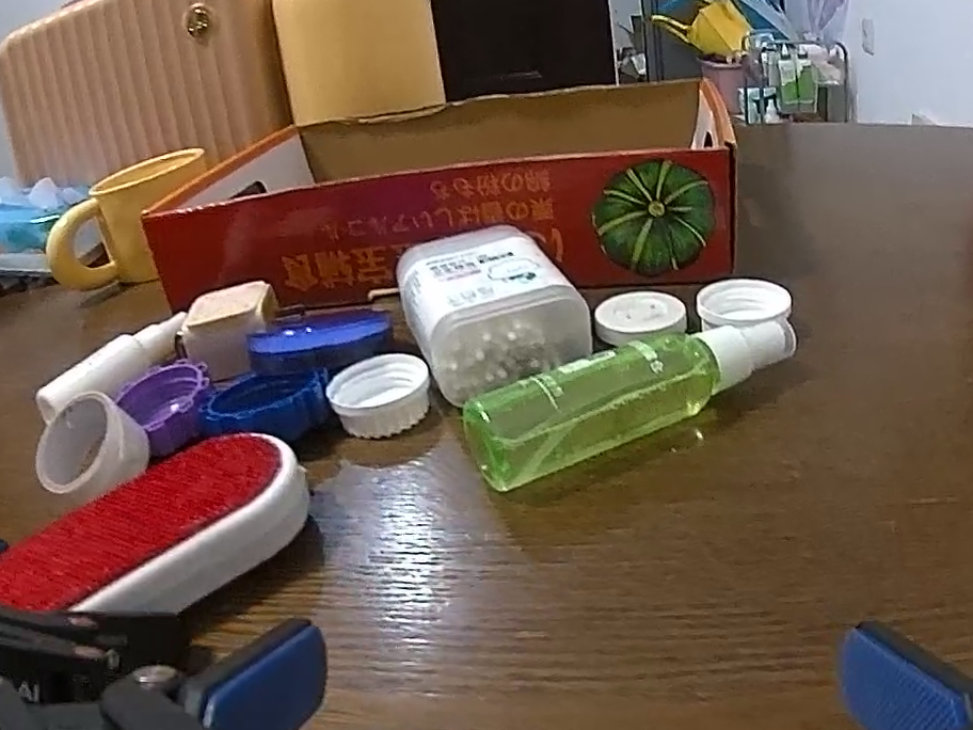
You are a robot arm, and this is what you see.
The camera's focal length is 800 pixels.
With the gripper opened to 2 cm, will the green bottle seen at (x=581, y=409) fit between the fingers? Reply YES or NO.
NO.

